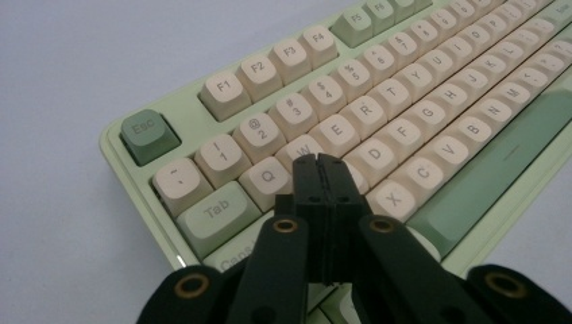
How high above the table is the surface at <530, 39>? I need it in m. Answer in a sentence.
Relative to the table, the height of the surface at <530, 39> is 0.03 metres.
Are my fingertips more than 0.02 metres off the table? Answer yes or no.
Yes
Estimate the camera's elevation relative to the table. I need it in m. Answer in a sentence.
The camera is 0.13 metres above the table.
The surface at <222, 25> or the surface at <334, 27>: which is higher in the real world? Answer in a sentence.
Of the surface at <222, 25> and the surface at <334, 27>, the surface at <334, 27> is higher.
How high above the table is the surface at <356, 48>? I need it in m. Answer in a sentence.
Relative to the table, the height of the surface at <356, 48> is 0.03 metres.
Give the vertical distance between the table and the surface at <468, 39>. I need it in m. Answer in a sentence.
Relative to the table, the height of the surface at <468, 39> is 0.03 metres.
